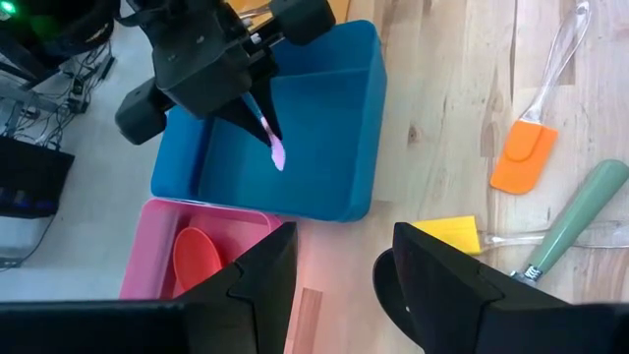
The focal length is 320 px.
**Question:** What's the left-right separation from the fingertips to the pale green handle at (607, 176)?
**Answer:** 19.8 cm right

**Question:** How far ahead of your fingertips is the pale green handle, counting only the way the gripper faces?
**Answer:** ~11.8 cm

